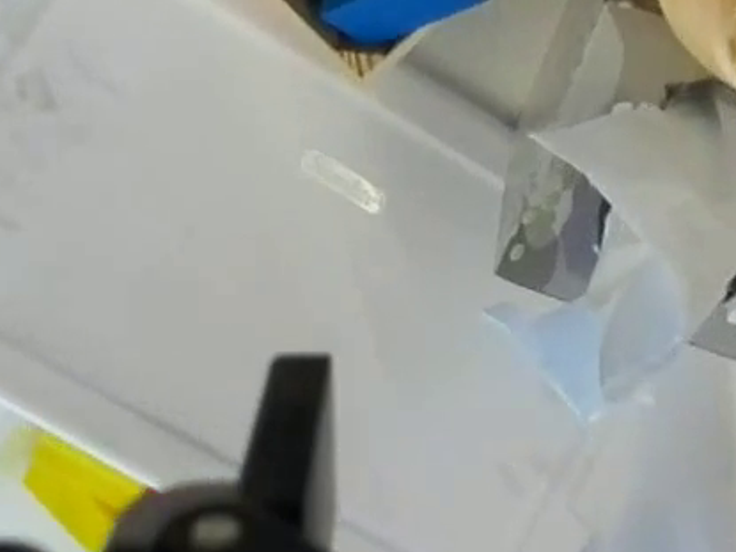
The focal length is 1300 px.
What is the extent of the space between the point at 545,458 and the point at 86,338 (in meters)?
0.21

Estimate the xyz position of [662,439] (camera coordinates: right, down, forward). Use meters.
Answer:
(0.150, 0.083, 0.655)

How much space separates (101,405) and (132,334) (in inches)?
1.20

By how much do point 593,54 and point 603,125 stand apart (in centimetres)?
4.8

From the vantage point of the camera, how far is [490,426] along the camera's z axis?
58.1 cm

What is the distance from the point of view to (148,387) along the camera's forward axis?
527mm

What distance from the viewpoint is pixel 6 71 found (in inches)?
20.64

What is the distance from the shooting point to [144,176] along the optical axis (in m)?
0.54

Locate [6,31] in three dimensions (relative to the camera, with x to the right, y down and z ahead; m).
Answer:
(-0.143, -0.098, 0.524)

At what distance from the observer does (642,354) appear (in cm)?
39.3

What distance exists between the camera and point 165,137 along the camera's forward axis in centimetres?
54.1

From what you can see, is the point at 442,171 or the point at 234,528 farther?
the point at 442,171

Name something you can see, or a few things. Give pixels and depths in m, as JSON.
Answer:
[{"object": "tissue", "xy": [648, 155], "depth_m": 0.378}]

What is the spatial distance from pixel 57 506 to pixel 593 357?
0.35 metres

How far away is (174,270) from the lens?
1.762 ft

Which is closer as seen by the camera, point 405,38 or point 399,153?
point 405,38

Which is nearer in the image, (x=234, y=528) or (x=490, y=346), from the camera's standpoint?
(x=234, y=528)

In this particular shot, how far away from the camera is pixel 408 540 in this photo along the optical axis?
560mm
